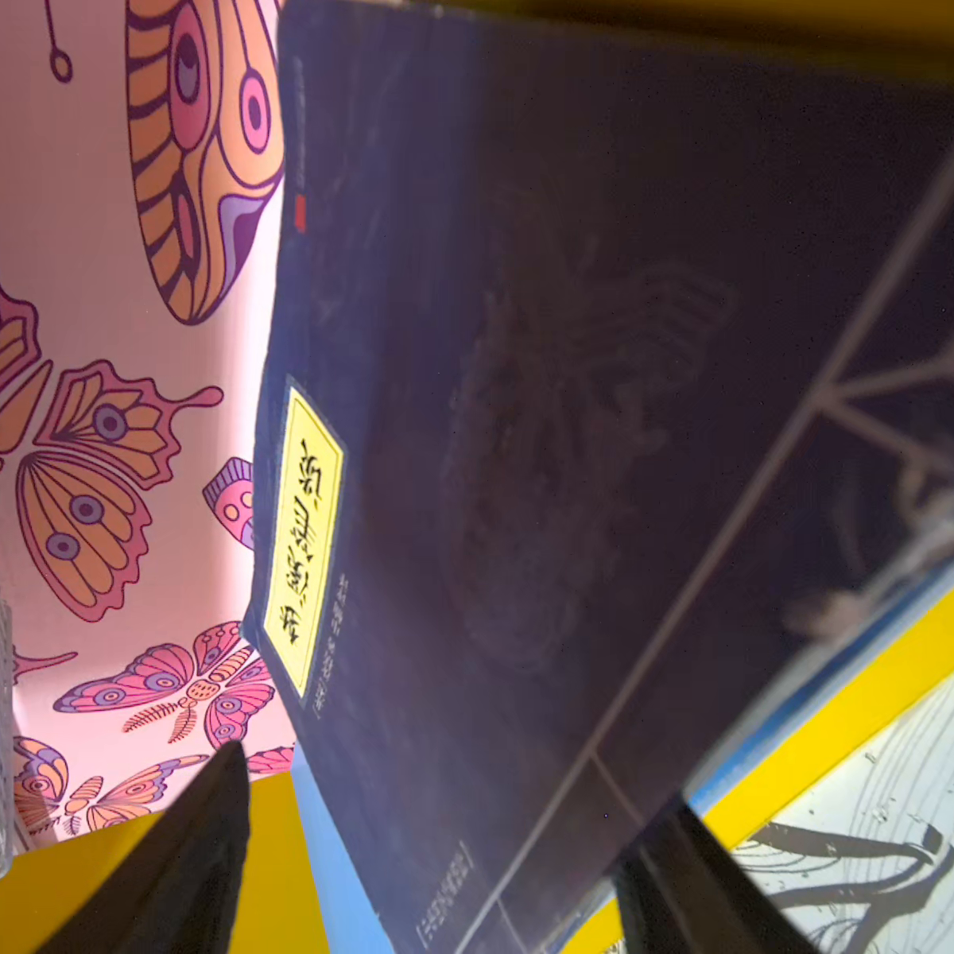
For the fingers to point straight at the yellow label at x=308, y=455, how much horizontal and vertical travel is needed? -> 3 cm left; 2 cm up.
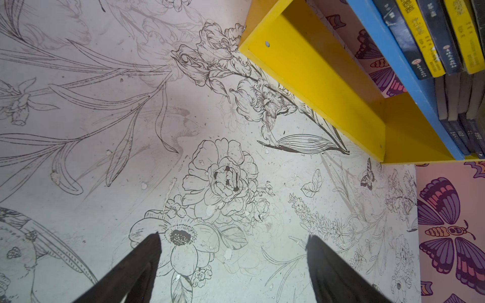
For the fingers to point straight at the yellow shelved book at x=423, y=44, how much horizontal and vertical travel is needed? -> 22 cm right; 10 cm up.
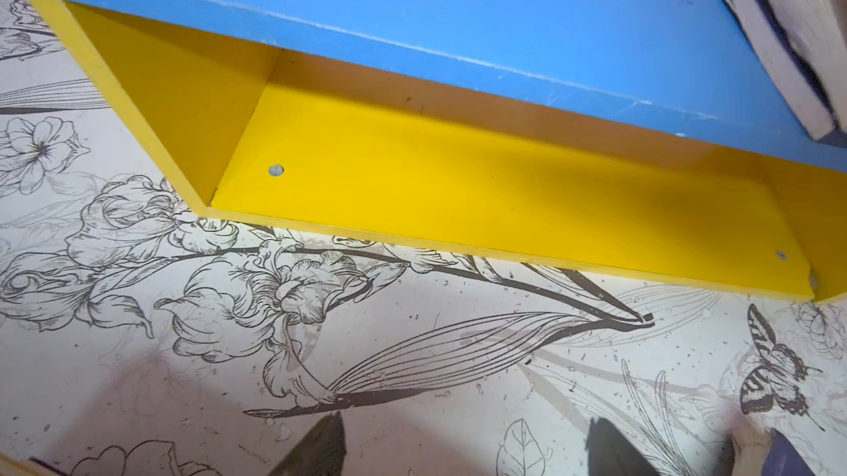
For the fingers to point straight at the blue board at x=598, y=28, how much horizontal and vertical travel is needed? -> 7 cm right; 10 cm up.
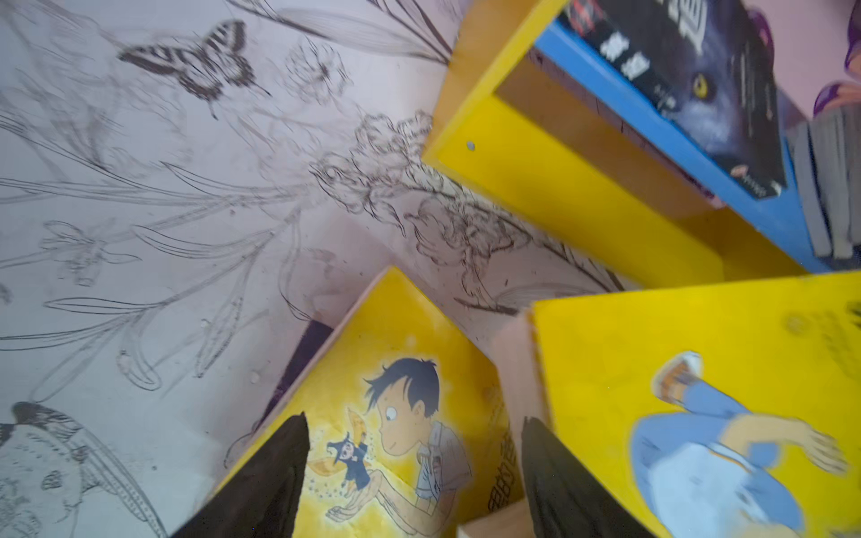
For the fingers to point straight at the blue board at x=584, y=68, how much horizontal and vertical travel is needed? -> 10 cm right; 10 cm up.
